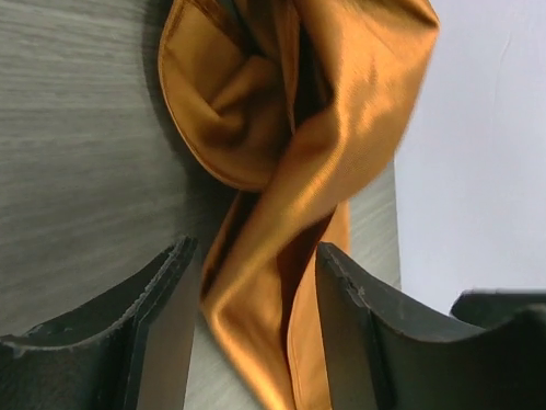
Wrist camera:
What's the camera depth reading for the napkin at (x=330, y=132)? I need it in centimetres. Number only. 15.9
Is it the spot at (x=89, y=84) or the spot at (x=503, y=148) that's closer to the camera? spot at (x=89, y=84)
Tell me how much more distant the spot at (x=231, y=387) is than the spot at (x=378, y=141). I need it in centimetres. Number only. 3.2
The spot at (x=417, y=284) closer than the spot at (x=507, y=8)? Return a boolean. false
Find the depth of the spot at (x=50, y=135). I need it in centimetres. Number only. 13.4
